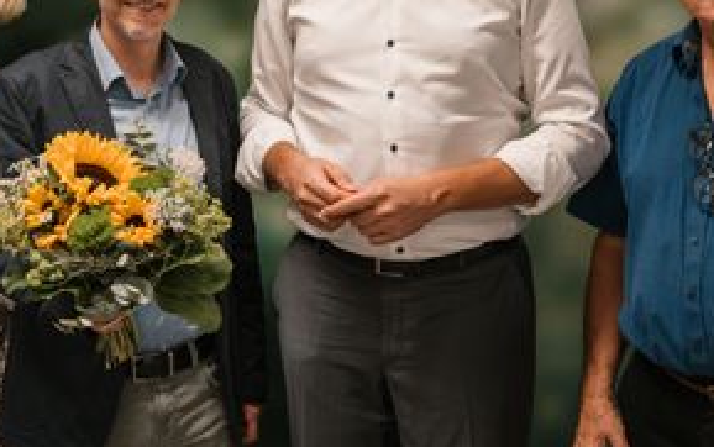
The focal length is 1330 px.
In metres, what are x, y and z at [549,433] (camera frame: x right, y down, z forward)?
(0.56, 0.61, 3.97)

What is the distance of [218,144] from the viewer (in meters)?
3.12

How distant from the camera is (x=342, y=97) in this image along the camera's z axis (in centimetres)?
296

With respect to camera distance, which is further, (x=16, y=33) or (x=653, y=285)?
(x=16, y=33)

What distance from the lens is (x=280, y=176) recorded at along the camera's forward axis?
9.66ft

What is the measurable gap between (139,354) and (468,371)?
740 mm

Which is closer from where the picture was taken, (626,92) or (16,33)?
(626,92)

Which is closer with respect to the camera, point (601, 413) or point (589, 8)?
point (601, 413)

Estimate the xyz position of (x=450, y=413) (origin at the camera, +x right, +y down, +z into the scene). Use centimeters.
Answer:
(20, 41, 291)

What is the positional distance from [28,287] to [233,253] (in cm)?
63

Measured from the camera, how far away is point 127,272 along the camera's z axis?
2710 mm

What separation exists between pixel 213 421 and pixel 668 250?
1.13 meters

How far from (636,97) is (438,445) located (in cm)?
87

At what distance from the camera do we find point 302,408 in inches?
118

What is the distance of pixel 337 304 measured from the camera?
9.69 ft

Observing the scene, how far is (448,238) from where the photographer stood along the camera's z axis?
9.60ft

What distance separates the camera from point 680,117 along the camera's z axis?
2.73m

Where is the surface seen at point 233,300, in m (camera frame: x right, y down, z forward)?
(-0.30, 0.18, 3.19)

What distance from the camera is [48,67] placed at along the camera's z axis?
9.92ft

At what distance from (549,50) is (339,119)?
1.59 feet

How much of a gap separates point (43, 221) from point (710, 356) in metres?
1.33
